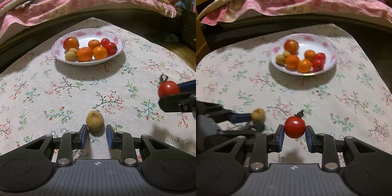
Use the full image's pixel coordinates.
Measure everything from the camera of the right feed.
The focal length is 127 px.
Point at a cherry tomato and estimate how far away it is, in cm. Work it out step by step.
Pixel: (295, 127)
Endpoints: (293, 115), (296, 138)
Size in pixels = √((296 - 293)² + (138 - 115)²) = 23 px
Actual size ≈ 2.7 cm
Distance = focal length · actual size / size in pixels = 127 · 2.7 / 23 = 14.9 cm
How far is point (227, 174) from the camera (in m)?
0.045
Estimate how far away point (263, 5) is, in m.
0.326
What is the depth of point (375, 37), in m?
0.415
